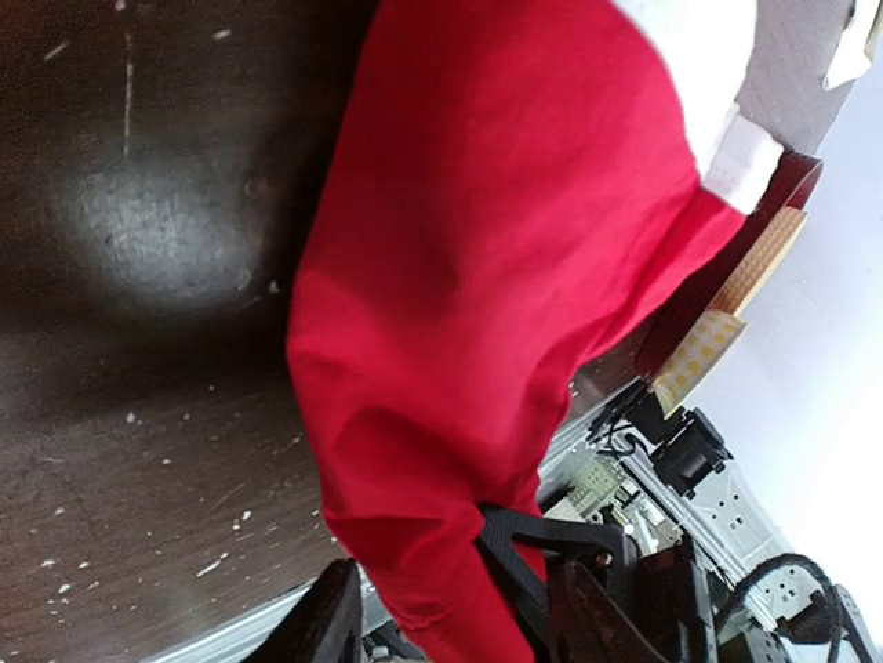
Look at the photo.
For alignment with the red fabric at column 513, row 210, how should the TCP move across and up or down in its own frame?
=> Right by 0.008 m / up by 0.077 m.
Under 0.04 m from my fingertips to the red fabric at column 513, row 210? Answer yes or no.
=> No.
